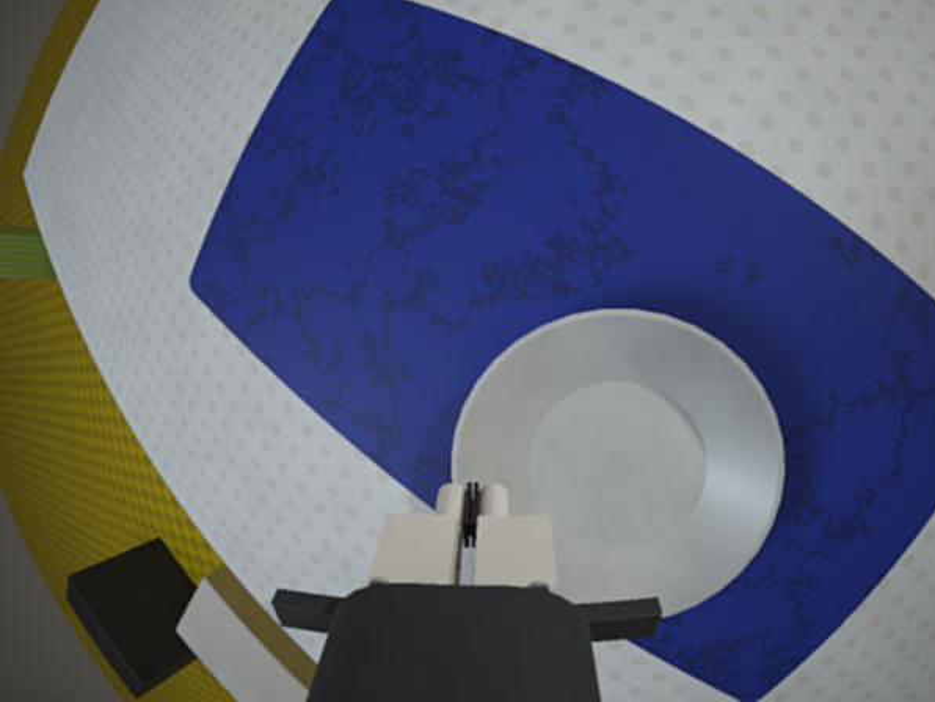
Q1. Looking at the image, how far left or right of the fingertips is the plate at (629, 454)?
(A) left by 7.5 centimetres
(B) right by 7.5 centimetres
A1. (B)

Q2. Give the along-axis distance from the fingertip plane to the plate.
(A) 12.9 centimetres
(B) 19.8 centimetres
(C) 8.4 centimetres
A2. (C)

Q3. How far to go forward till I'm level with the surface at (926, 508)?
(A) 2.7 centimetres
(B) 5.4 centimetres
A3. (A)

Q4. You're looking through the wrist camera. How would you move to aim straight at the surface at (926, 508)?
(A) right by 25.5 centimetres and up by 6.3 centimetres
(B) left by 25.5 centimetres and down by 6.3 centimetres
(C) right by 25.5 centimetres and down by 6.3 centimetres
(D) left by 25.5 centimetres and up by 6.3 centimetres
A4. (C)

